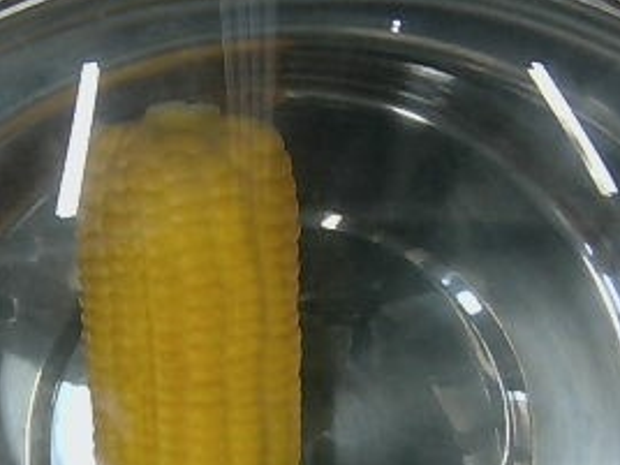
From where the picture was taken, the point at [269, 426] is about 23cm away.
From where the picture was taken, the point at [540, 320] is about 26cm away.
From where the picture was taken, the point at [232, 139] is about 22cm away.
